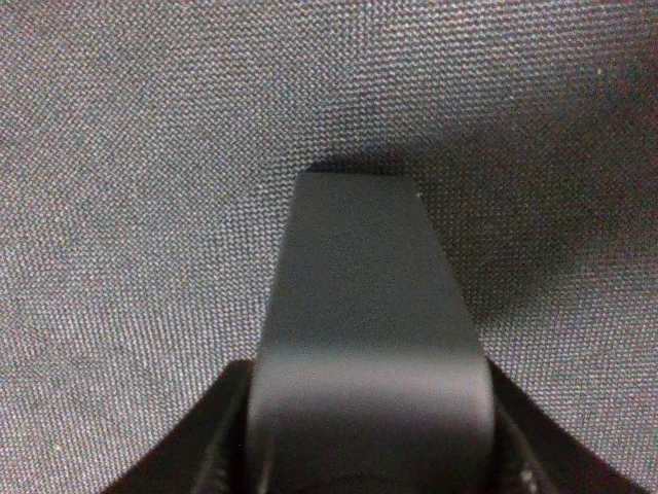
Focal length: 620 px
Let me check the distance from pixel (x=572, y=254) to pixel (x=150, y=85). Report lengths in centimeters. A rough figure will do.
13 centimeters.
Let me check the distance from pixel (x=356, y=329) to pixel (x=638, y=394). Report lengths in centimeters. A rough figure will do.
14 centimeters.
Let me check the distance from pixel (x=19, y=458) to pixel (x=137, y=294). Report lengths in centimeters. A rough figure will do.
8 centimeters.
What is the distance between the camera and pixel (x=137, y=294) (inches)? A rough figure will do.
8 inches.
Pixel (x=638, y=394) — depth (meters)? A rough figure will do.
0.20 meters.
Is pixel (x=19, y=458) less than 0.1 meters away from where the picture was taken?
No.
